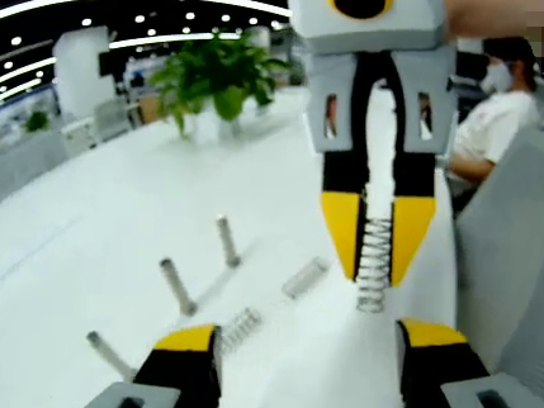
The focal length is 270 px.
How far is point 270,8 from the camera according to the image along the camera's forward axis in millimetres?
4570

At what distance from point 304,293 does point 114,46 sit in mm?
5987

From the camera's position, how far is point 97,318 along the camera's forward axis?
0.214 metres

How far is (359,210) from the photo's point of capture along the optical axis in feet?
0.416

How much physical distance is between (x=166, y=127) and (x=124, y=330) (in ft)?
3.130

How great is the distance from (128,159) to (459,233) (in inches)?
30.39

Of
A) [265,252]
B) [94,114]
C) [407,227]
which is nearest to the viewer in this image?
[407,227]

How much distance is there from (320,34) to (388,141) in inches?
20.97

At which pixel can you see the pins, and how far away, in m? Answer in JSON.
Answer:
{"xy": [175, 285], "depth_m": 0.204}

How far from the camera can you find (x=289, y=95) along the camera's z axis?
1.385 metres

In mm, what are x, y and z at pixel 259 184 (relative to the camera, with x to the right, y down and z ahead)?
(-21, -32, 438)

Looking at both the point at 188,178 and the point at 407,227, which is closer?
the point at 407,227

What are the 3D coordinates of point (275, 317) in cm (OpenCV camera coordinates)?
(0.1, 9.4, 21.1)

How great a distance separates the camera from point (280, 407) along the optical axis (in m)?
0.141

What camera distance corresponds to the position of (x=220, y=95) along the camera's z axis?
583mm

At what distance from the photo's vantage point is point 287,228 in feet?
1.056

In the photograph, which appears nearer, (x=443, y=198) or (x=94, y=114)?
(x=443, y=198)

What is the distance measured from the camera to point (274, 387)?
156mm
